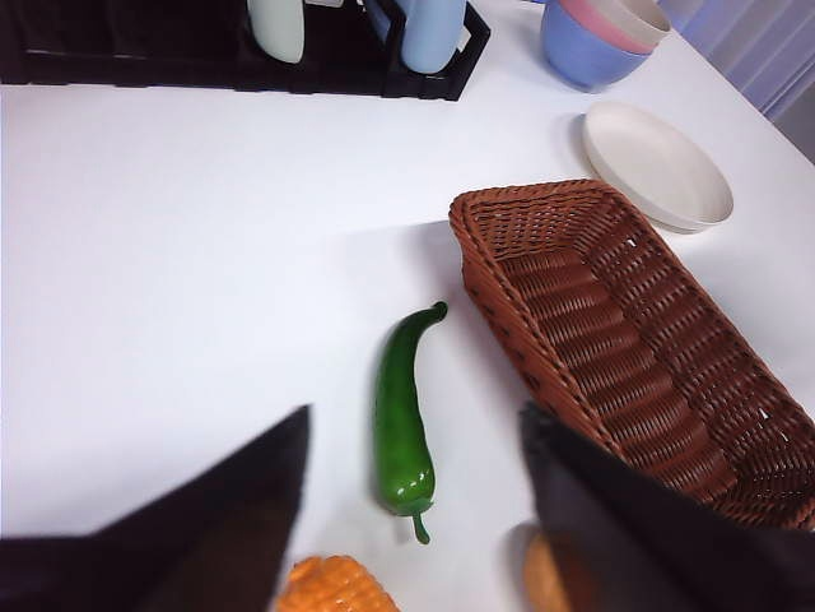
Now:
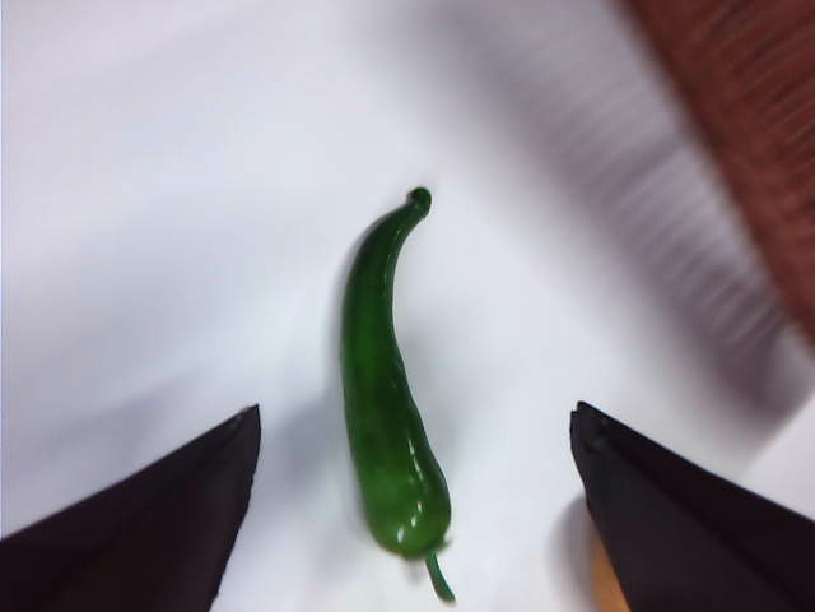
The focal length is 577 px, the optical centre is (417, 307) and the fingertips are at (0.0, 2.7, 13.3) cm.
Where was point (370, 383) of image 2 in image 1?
[397, 393]
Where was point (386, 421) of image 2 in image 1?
[405, 416]
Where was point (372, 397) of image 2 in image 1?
[397, 401]
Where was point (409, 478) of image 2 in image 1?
[415, 450]
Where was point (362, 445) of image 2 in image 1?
[385, 430]
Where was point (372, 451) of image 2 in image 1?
[392, 434]
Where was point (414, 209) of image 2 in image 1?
[436, 312]
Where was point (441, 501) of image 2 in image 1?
[430, 473]
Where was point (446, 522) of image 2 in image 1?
[432, 489]
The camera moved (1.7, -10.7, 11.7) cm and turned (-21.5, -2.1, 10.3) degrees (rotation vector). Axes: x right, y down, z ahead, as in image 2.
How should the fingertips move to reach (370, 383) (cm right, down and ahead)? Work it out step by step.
In image 1: (397, 393)
Lens distortion: small
Corrected for the turn = (397, 393) rotated by (21.5, 2.1, -10.3) degrees = (414, 175)
Shift in y = 175 − 383 = -208 px
Pixels from centre = 175 − 307 = -132 px
Depth = (focal length × move down − pixels from centre × move ahead) ÷ shift = (577 × (-10.7) − (-132) × 11.7) ÷ (-208) = (-6173.9 − (-1544.4)) ÷ (-208) = -4629.5 ÷ (-208) = 22.3 cm
Right of the camera = (x − centre x) × depth ÷ focal length = (370 − 417) × 22.3 ÷ 577 = -1.8 cm
Down from the camera = (y − centre y) × depth ÷ focal length = (383 − 307) × 22.3 ÷ 577 = 2.9 cm
Offset = (right, down, depth) − fingertips = (-1.8, 2.9, 22.3) − (0.0, 2.7, 13.3) = (-1.8, 0.2, 9.0) cm
If I closed now, would that point be between the fingertips? no
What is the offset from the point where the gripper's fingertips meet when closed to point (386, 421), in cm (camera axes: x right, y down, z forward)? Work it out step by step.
In image 1: (405, 416)
Lens distortion: small
Corrected for the turn = (405, 416) rotated by (21.5, 2.1, -10.3) degrees = (426, 197)
Shift in y = 197 − 421 = -224 px
Pixels from centre = 197 − 307 = -110 px
Depth = (focal length × move down − pixels from centre × move ahead) ÷ shift = (577 × (-10.7) − (-110) × 11.7) ÷ (-224) = (-6173.9 − (-1287)) ÷ (-224) = -4886.9 ÷ (-224) = 21.8 cm
Right of the camera = (x − centre x) × depth ÷ focal length = (386 − 417) × 21.8 ÷ 577 = -1.2 cm
Down from the camera = (y − centre y) × depth ÷ focal length = (421 − 307) × 21.8 ÷ 577 = 4.3 cm
Offset = (right, down, depth) − fingertips = (-1.2, 4.3, 21.8) − (0.0, 2.7, 13.3) = (-1.2, 1.6, 8.5) cm
If I closed now, would that point be between the fingertips? no
